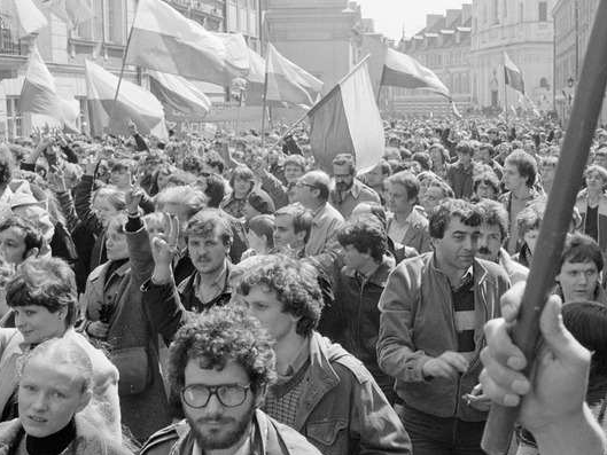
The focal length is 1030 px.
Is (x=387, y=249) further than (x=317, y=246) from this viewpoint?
No

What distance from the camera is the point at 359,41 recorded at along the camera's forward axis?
7178 centimetres

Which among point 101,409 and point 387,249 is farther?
point 387,249

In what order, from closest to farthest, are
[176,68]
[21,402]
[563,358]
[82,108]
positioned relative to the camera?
[563,358]
[21,402]
[176,68]
[82,108]

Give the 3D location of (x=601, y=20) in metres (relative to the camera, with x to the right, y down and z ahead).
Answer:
(0.47, -0.33, 1.61)

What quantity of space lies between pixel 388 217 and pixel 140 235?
350 cm

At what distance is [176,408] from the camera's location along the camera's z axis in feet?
16.4

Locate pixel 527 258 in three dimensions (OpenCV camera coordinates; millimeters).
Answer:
(1490, 206, 6831)

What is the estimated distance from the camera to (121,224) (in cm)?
595

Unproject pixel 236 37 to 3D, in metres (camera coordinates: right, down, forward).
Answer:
(-1.36, -3.91, 21.30)

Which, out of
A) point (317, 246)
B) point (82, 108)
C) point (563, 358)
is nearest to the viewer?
point (563, 358)

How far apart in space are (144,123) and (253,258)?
11.4m

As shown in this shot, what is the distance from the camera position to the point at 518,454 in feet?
11.9

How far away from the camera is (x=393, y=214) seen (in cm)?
859

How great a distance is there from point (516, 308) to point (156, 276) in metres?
3.23

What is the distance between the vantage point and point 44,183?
361 inches

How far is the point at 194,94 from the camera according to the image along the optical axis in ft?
62.0

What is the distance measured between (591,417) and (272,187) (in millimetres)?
9211

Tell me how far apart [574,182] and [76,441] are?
7.21ft

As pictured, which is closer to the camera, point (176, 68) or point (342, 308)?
point (342, 308)

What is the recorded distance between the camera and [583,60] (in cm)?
161

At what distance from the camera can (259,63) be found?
932 inches

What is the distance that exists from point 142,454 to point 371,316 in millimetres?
2734
